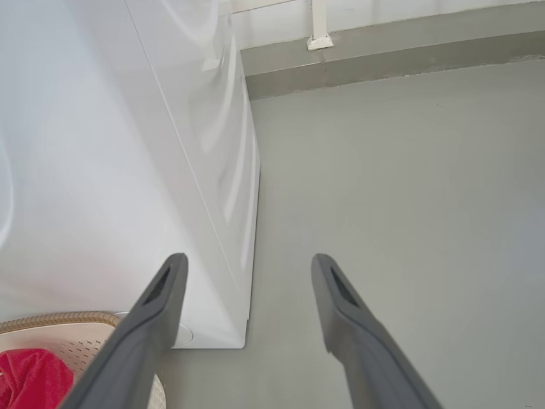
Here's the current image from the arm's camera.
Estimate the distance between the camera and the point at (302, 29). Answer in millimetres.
1098

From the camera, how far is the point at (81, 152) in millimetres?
193

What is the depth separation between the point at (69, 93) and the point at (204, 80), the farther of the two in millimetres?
166

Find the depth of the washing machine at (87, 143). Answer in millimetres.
189

